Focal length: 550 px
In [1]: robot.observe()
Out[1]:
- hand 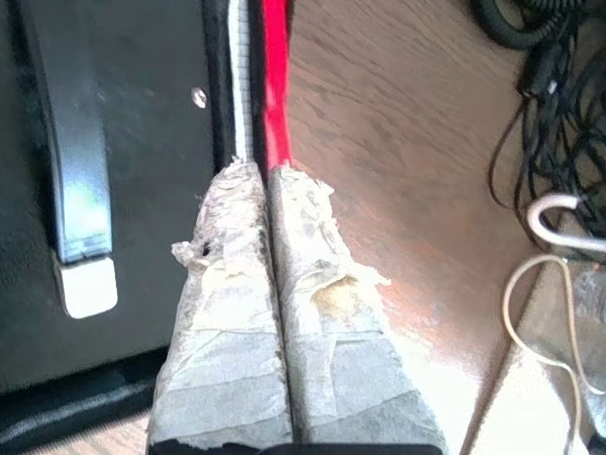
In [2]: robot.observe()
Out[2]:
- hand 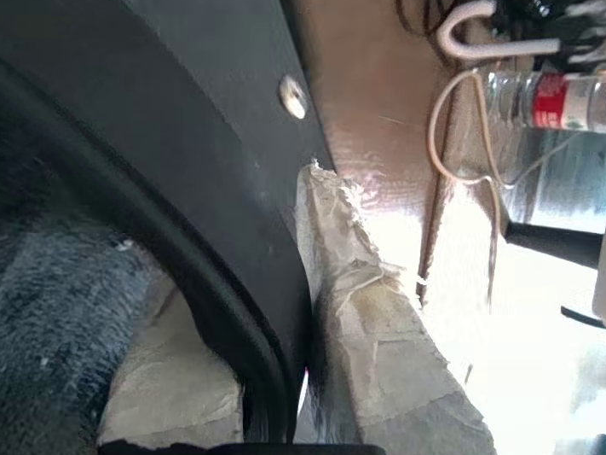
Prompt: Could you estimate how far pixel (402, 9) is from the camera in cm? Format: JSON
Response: {"answer_cm": 60.2}

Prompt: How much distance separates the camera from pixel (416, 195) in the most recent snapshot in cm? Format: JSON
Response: {"answer_cm": 68.2}

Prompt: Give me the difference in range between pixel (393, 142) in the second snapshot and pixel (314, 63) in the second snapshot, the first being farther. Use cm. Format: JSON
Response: {"answer_cm": 13.0}

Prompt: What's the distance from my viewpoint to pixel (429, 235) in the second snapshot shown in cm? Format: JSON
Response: {"answer_cm": 72.7}

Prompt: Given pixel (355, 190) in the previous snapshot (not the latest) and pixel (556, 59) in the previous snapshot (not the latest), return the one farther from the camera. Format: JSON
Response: {"answer": "pixel (556, 59) in the previous snapshot (not the latest)"}

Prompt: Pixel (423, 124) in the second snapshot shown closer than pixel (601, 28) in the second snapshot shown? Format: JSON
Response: {"answer": false}

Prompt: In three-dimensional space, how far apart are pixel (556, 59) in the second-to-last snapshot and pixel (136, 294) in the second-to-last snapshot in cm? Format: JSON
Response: {"answer_cm": 58.0}

